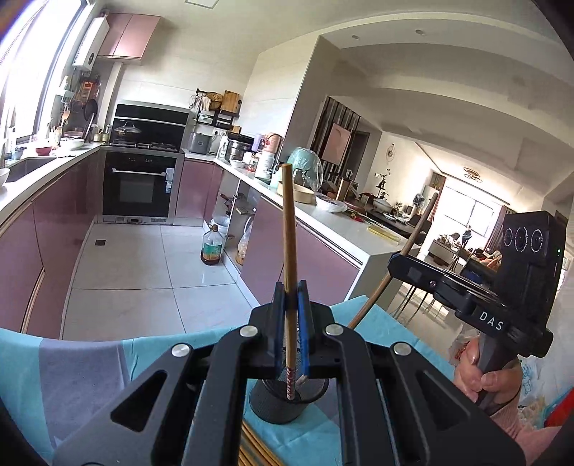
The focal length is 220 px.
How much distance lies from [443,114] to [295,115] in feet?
7.041

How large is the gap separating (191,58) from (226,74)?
0.514 m

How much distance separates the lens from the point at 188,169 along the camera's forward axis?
1990mm

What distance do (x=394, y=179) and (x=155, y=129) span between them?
16.320ft

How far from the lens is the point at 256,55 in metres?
2.177

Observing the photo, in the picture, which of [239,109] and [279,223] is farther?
[239,109]

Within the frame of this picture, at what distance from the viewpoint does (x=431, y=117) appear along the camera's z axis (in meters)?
2.468

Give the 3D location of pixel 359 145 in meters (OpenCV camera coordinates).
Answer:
(1.412, -1.732, 4.074)

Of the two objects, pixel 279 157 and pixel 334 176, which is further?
pixel 334 176

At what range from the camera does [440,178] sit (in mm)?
5134

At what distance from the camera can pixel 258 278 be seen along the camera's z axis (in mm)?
1371

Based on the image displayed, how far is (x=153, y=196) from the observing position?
75.41 inches

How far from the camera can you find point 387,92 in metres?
2.099

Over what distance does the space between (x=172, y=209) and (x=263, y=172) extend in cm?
111.2

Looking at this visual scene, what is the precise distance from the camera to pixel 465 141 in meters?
2.473

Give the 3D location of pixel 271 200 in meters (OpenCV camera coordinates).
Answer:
(-0.104, -0.180, 1.266)

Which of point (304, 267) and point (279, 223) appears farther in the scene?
point (279, 223)
